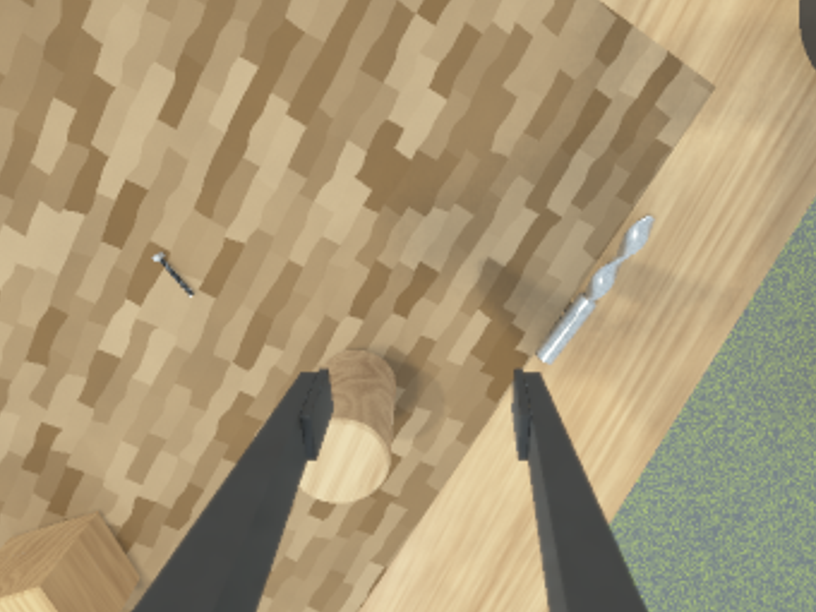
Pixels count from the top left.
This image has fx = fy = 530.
Gripper-frame vertical error to the cylinder at (354, 430)?
Answer:
down by 6.6 cm
Before approaching the block at (42, 601), how far must I move horizontally and vertically to be lined up?
Answer:
left by 18.4 cm, down by 15.7 cm
Tell me the horizontal and vertical moves to align the end effector with the point at (82, 610).
Answer:
left by 17.7 cm, down by 17.8 cm
How far back from the lens is the drill bit at (594, 291)?
Answer:
around 26.8 cm
lateral delta fingertips to the drill bit at (594, 291)
Answer:
right by 7.6 cm
